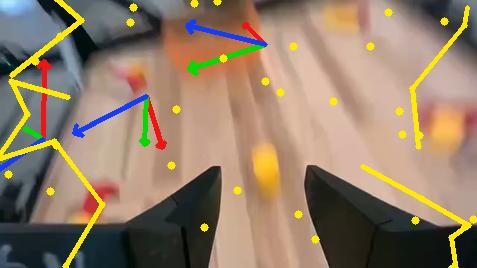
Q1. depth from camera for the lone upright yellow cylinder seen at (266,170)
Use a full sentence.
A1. The distance from the camera to the lone upright yellow cylinder seen at (266,170) comes out to 0.277 m.

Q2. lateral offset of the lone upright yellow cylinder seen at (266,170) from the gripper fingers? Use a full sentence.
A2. For the fingers to line up with the lone upright yellow cylinder seen at (266,170), the hand should shift 0.018 m right.

